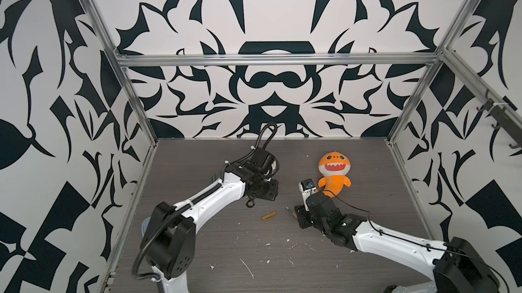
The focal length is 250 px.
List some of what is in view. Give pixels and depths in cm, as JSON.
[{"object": "orange shark plush toy", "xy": [333, 166], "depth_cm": 103.0}]
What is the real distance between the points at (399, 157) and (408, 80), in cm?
37.5
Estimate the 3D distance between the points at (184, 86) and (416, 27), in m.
0.909
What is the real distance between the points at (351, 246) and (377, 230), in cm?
8.2
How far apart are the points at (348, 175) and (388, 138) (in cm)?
42.4
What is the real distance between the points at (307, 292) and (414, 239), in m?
0.421
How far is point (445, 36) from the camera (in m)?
0.904
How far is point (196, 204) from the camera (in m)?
0.517
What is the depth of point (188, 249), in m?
0.501
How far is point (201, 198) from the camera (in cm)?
52.6
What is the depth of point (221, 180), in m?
0.579
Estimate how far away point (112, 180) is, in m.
0.965
